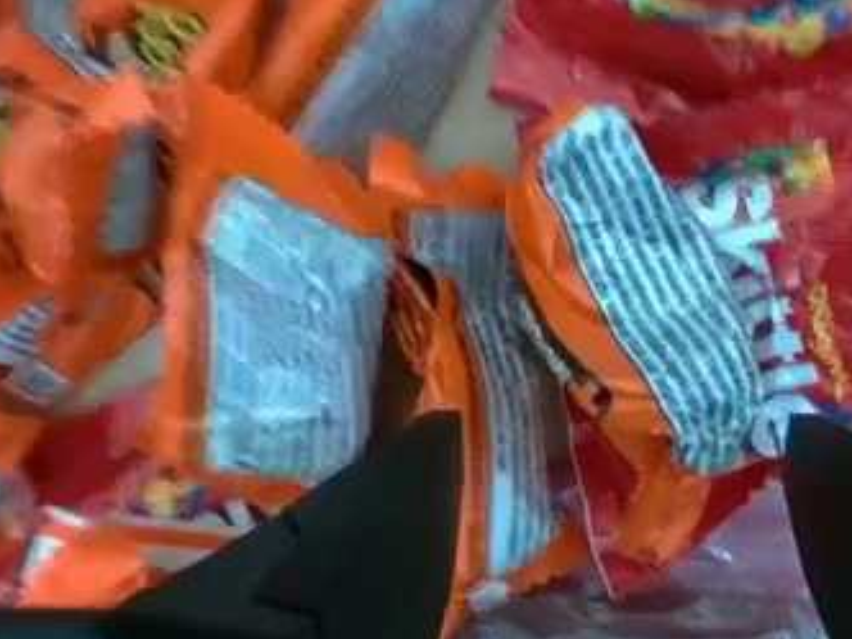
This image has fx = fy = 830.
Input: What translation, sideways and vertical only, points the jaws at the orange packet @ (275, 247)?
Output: Go 4.9 centimetres to the left and 2.1 centimetres up.
